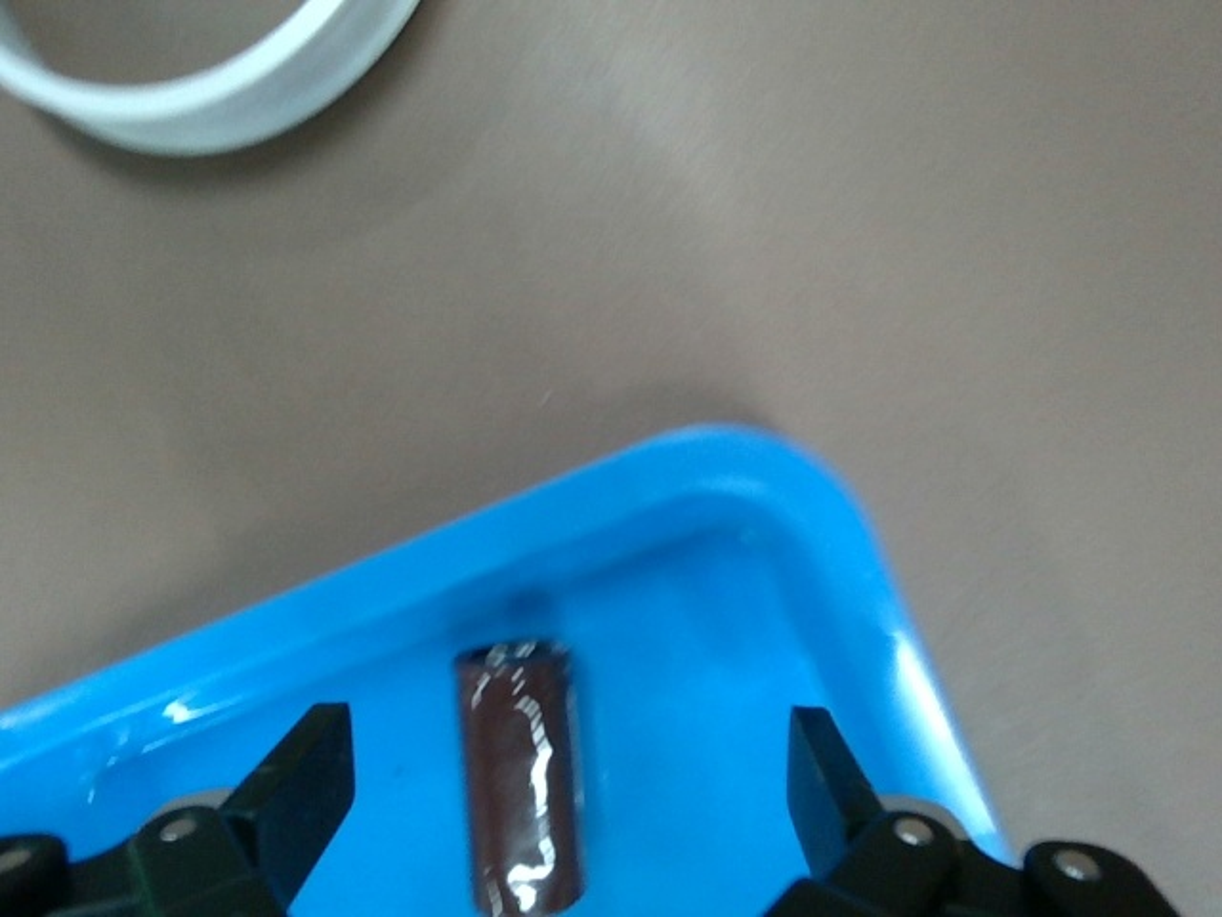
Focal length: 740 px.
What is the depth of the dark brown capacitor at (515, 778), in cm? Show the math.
True size ≈ 2.6 cm
Edges: (466, 783), (575, 774)
Size in the image = √((575 − 466)² + (783 − 774)²) = 109 px
Depth = focal length × true size / size in the image = 740 × 2.6 / 109 = 17.7 cm
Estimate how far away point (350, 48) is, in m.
0.195
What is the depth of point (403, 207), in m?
0.208
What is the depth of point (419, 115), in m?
0.207
